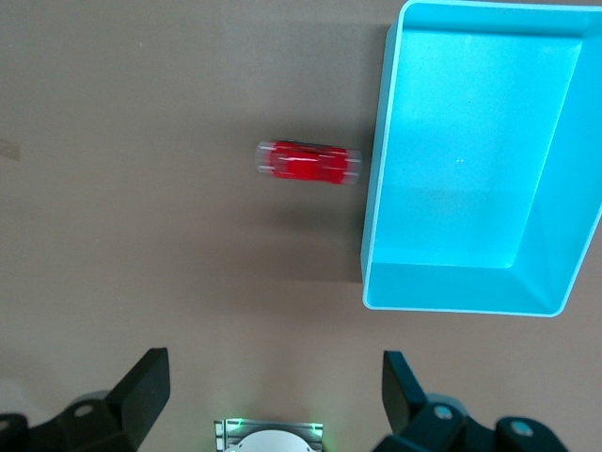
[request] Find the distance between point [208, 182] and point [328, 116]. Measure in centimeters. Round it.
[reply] Close to 18 cm.
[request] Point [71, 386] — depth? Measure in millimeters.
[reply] The camera is 623 mm from point [71, 386].
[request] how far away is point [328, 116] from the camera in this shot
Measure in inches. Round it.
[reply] I'd say 17 in.
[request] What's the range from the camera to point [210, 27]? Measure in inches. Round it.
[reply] It's 16 in away.
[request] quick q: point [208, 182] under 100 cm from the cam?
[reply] Yep.
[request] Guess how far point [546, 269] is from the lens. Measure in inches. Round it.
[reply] Point [546, 269] sits about 18 in away.
